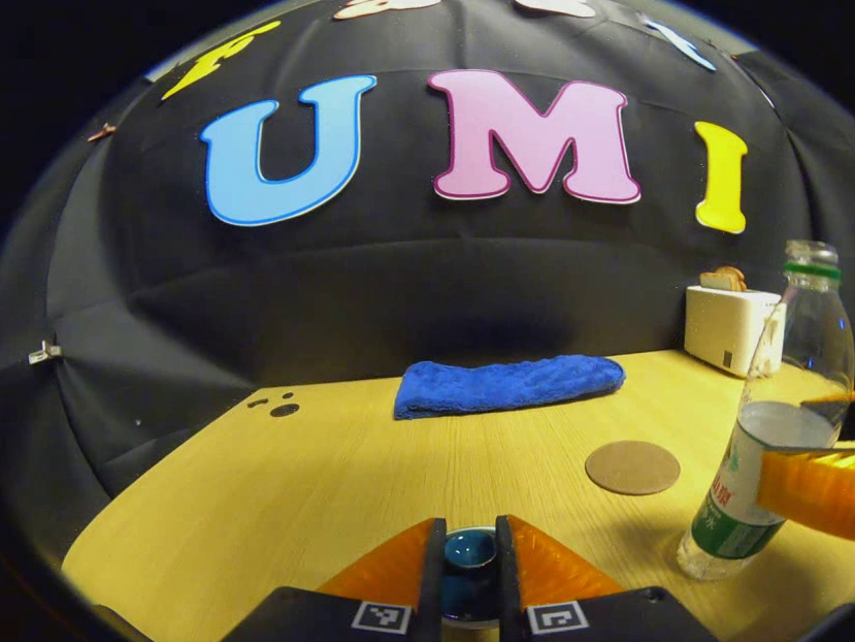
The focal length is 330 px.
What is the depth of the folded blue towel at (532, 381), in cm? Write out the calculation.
Actual span ≈ 34.0 cm
Edge pixels: (398, 391), (625, 375)
Apparent span = √((625 − 398)² + (391 − 375)²) = 228 px
Distance = focal length × actual span / apparent span = 330 × 34.0 / 228 = 49.2 cm
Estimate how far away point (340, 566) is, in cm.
19.0
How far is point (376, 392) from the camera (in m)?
0.551
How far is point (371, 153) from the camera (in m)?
0.401
